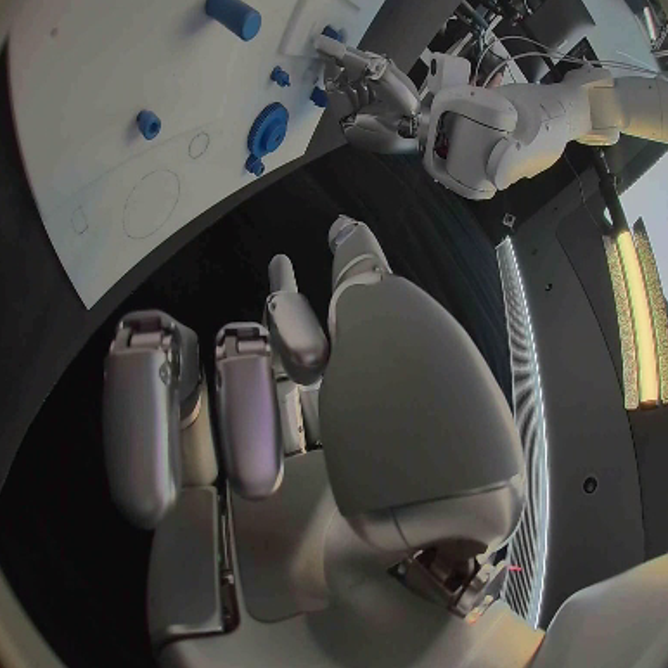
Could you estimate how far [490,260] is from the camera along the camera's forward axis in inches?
80.91

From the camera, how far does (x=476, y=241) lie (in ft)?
6.287

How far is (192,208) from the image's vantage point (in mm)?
228

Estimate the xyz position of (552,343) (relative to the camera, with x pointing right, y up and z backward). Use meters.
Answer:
(1.579, -0.089, -1.242)

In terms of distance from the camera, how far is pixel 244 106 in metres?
0.183

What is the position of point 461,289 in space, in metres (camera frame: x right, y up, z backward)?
(0.777, 0.208, -1.290)

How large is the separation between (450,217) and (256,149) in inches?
71.52

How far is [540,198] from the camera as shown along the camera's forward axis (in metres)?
1.893

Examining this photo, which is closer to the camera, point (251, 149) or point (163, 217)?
point (163, 217)

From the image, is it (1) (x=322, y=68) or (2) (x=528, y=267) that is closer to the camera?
(1) (x=322, y=68)

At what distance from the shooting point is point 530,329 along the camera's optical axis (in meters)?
1.497

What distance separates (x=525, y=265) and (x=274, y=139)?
2611 millimetres

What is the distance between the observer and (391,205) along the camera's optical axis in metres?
1.030

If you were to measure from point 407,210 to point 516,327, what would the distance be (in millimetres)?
1345

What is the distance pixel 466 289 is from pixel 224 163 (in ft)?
4.863

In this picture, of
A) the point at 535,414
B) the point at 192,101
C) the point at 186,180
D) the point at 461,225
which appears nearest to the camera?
the point at 192,101

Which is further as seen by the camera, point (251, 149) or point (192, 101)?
point (251, 149)

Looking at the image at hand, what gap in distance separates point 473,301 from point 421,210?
0.586 metres

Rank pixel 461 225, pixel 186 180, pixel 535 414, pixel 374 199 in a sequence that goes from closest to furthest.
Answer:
1. pixel 186 180
2. pixel 374 199
3. pixel 535 414
4. pixel 461 225

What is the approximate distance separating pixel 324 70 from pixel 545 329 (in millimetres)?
2007

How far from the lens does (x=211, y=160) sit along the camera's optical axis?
0.660ft

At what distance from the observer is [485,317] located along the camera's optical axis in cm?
141.1

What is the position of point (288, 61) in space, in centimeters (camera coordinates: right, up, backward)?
(-5.2, 22.9, -17.7)
